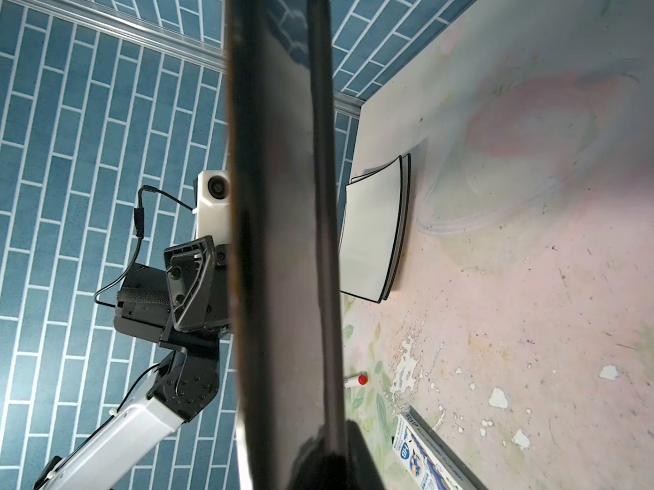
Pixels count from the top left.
Q1. I'd like the distance from the camera to the point at (514, 314). Reply in plain English.
A1. I'd say 31.4 cm.

Q2. What's nearer the camera in this picture, the point at (643, 132) or the point at (53, 486)? Reply in plain English.
A2. Going with the point at (643, 132).

Q3. Estimate depth: the point at (169, 67). Reply in plain English.
A3. Roughly 69.7 cm from the viewpoint.

Q4. Pick the farther one: the point at (84, 328) or the point at (456, 18). Reply in plain English.
A4. I think the point at (84, 328).

Q5. How far is the point at (582, 220) from where the picture was taken? Reply in plain English.
A5. That's 27.3 cm.

